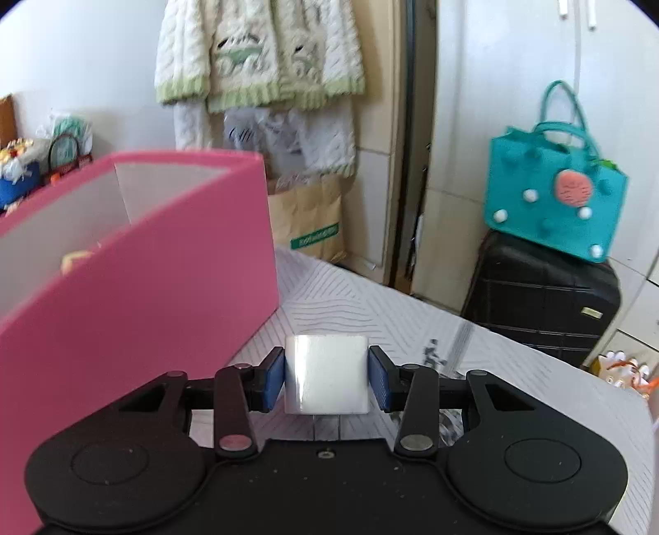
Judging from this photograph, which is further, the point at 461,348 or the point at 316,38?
the point at 316,38

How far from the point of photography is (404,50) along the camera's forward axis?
72.9 centimetres

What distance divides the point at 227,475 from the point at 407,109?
620 millimetres

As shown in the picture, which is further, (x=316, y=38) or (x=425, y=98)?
(x=425, y=98)

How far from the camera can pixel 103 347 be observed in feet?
0.321

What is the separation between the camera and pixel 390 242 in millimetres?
1172

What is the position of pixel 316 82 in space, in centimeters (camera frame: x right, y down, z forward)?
(-2.4, -56.8, 72.8)

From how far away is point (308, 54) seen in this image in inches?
26.45

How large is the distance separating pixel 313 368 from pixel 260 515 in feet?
0.274

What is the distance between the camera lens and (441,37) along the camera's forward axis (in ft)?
1.738

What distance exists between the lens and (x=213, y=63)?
55.3 centimetres

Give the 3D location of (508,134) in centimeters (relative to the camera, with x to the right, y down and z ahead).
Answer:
(37.5, -30.6, 48.9)

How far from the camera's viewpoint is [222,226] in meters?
0.147

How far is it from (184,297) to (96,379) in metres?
0.058

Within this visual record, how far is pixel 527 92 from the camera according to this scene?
0.489 m

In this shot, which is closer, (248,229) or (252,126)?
(248,229)

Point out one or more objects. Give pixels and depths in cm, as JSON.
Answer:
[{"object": "black suitcase", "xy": [539, 304], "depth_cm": 52.2}, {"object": "teal bag", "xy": [555, 193], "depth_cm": 42.9}, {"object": "pink box", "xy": [165, 267], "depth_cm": 12.0}, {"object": "white cube", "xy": [325, 372], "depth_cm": 12.1}]

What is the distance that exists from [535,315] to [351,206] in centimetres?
76.5
